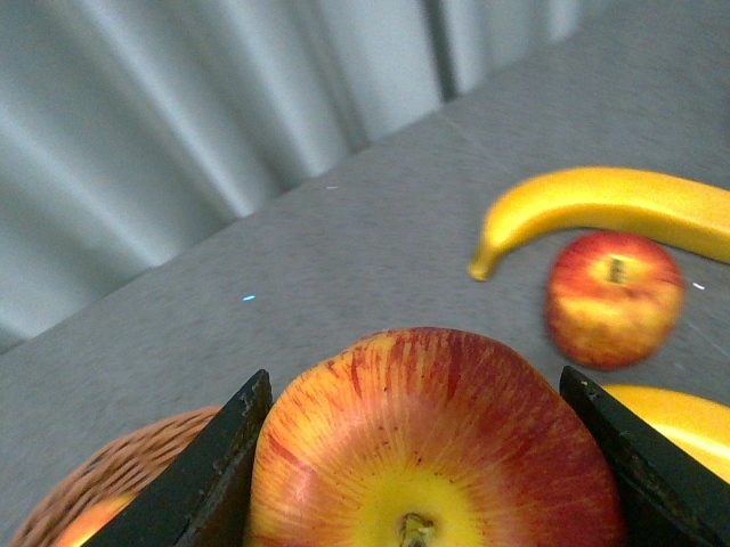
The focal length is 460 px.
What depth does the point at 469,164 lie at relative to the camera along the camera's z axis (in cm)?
40.9

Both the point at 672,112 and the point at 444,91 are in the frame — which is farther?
the point at 444,91

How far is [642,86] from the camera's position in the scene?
0.402 meters

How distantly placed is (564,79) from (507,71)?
63mm

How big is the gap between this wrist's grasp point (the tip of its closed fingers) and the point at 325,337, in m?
0.246

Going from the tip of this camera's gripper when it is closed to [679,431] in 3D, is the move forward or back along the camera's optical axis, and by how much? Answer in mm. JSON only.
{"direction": "forward", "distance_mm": 107}

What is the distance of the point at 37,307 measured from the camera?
0.434 m

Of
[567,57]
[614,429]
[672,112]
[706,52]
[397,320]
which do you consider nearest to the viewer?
[614,429]

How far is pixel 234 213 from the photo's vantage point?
1.532 ft

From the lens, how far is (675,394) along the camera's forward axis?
0.218 metres

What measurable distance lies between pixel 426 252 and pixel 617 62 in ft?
0.910

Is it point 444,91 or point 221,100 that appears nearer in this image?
point 221,100

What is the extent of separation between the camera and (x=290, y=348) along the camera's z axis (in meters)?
0.348

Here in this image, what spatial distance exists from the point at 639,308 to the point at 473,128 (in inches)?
10.58

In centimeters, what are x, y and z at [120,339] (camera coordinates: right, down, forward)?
(-22.3, 5.4, 41.2)

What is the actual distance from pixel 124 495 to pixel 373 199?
0.294 meters

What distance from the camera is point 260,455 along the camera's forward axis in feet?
0.249

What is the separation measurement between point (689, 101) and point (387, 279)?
0.293 m

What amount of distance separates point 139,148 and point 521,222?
1.075 ft

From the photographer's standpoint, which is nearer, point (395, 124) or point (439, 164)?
point (439, 164)

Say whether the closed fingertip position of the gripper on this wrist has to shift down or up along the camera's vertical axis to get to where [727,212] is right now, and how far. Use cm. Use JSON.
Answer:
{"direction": "up", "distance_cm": 6.2}

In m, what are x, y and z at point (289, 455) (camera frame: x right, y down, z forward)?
(-0.012, 0.028, 0.072)

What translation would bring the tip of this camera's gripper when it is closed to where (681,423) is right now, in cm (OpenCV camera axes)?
(13.8, 4.5, 10.8)

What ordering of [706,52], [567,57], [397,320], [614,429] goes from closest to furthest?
[614,429] < [397,320] < [706,52] < [567,57]

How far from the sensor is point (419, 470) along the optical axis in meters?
0.070

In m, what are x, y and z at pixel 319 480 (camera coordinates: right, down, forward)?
(-0.007, 0.031, 0.069)

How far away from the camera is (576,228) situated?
1.095ft
